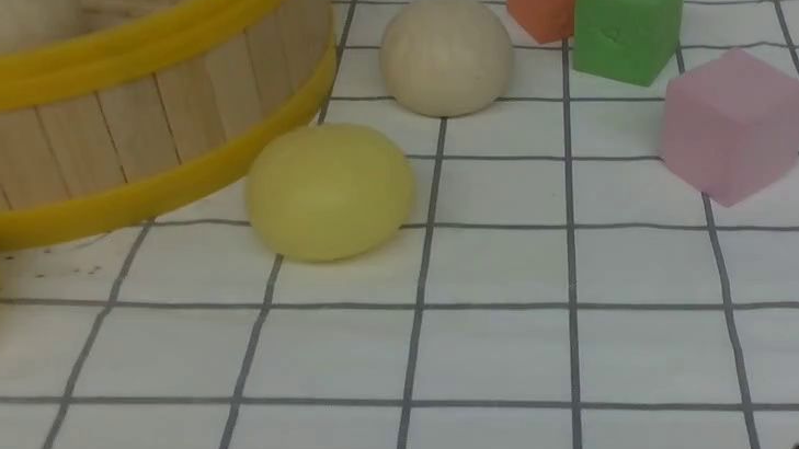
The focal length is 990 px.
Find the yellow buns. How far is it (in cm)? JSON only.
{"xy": [328, 191], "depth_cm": 30.6}
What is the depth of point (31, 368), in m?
0.301
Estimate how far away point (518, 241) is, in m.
0.335
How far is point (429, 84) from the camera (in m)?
0.374
